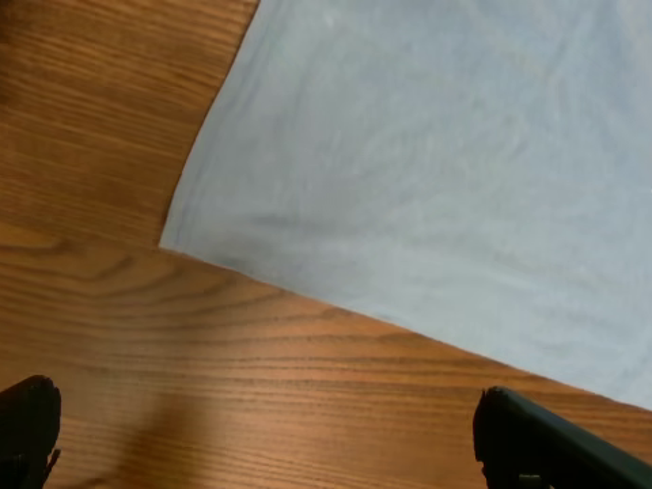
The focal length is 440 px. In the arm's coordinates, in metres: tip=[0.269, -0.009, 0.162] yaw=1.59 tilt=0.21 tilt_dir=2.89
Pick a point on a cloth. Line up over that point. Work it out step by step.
Cloth: pixel (442, 177)
Going straight down, the gripper lands at: (252, 229)
Gap right in the image ≈ 0.111 m
Gap up in the image ≈ 0.032 m
Image right, in the arm's axes = (cos(yaw), sin(yaw)) = (cos(1.59), sin(1.59)) = (-0.019, 1.000)
Image up, in the arm's axes = (-sin(yaw), cos(yaw)) = (-1.000, -0.019)
Move = gap right × image right + gap up × image up = 0.111 × (-0.019, 1.000) + 0.032 × (-1.000, -0.019) = (-0.034, 0.110) m
Goal = tip + move = (0.269, -0.009) + (-0.034, 0.110) = (0.235, 0.101) m
Length of the move = √((-0.034)² + 0.110²) = 0.115 m
Already lined up (within 0.02 m)? 0.115 ≥ 0.02, so no
